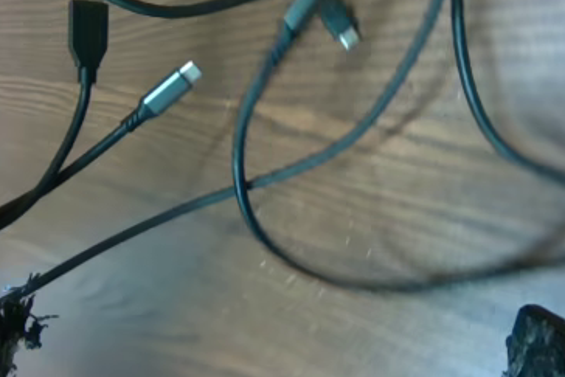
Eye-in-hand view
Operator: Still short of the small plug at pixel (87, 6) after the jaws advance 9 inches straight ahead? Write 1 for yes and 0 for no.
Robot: 0
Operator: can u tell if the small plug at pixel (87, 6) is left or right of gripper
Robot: left
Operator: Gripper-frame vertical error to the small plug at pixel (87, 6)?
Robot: up by 1.4 inches
